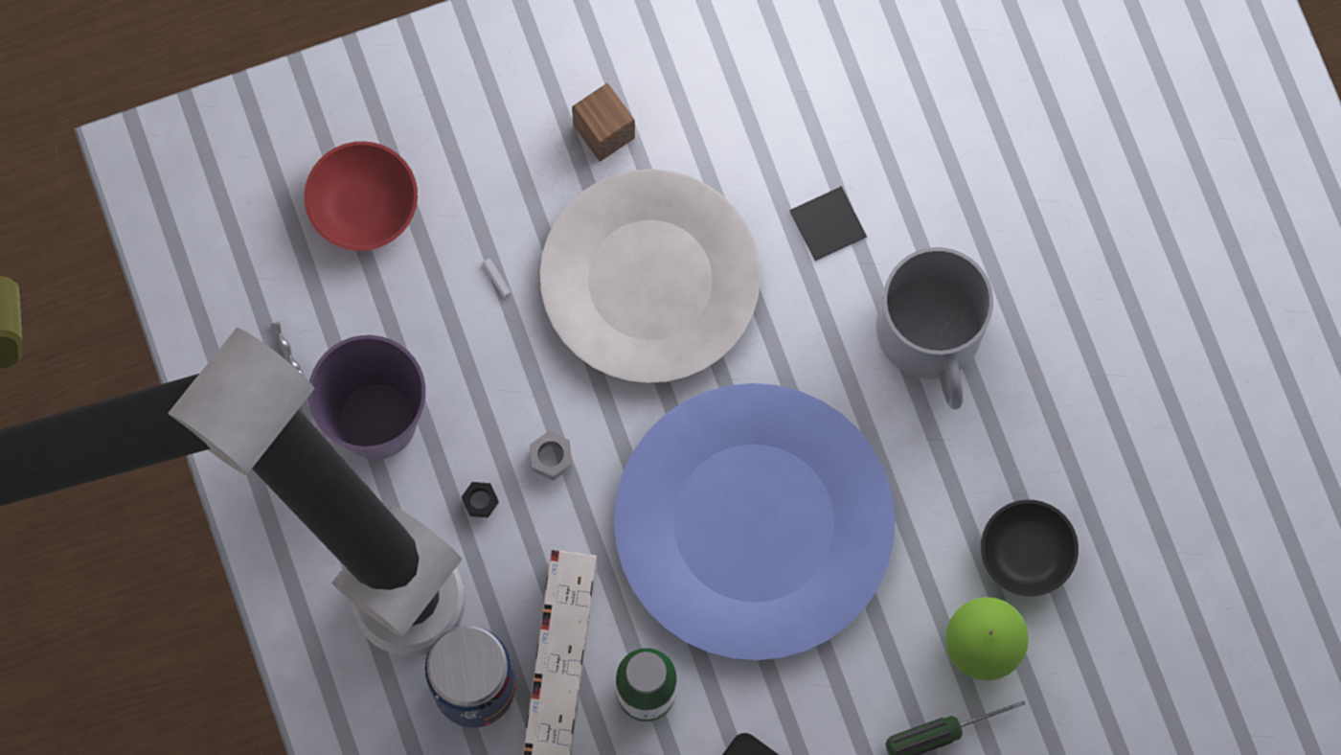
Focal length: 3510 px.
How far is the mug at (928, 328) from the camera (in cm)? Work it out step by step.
True size ≈ 10.7 cm
Edge pixels: (913, 376), (954, 250)
Apparent size = √((954 − 913)² + (376 − 250)²) = 133 px
Depth = focal length × true size / apparent size = 3510 × 10.7 / 133 = 282.4 cm
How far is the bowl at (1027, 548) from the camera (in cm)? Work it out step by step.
True size ≈ 7.6 cm
Edge pixels: (981, 548), (1078, 548)
Apparent size = 1078 − 981 = 97 px
Depth = focal length × true size / apparent size = 3510 × 7.6 / 97 = 275.0 cm
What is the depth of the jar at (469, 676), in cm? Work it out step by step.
True size ≈ 6.3 cm
Edge pixels: (430, 690), (510, 663)
Apparent size = √((510 − 430)² + (690 − 663)²) = 84 px
Depth = focal length × true size / apparent size = 3510 × 6.3 / 84 = 263.2 cm
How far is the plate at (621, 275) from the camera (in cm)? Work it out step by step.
True size ≈ 17.6 cm
Edge pixels: (540, 275), (760, 275)
Apparent size = 760 − 540 = 220 px
Depth = focal length × true size / apparent size = 3510 × 17.6 / 220 = 280.8 cm
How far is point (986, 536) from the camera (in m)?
2.77
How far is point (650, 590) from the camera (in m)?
2.77
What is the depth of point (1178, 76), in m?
2.88
